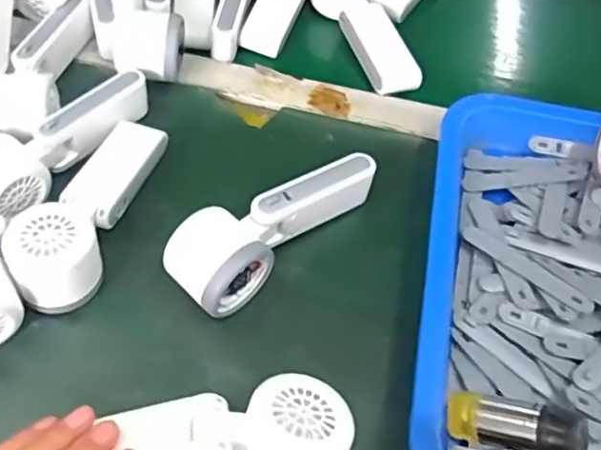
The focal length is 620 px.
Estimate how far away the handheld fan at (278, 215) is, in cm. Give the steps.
Opposite edges: (194, 300), (364, 153)
Actual span ≈ 16.1 cm
Span in the image = √((364 - 194)² + (300 - 153)²) = 225 px
Distance = focal length × actual span / span in the image = 620 × 16.1 / 225 = 44.4 cm
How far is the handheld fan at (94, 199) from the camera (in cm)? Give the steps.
Opposite edges: (130, 121), (37, 311)
Actual span ≈ 15.3 cm
Span in the image = √((130 - 37)² + (311 - 121)²) = 212 px
Distance = focal length × actual span / span in the image = 620 × 15.3 / 212 = 44.7 cm
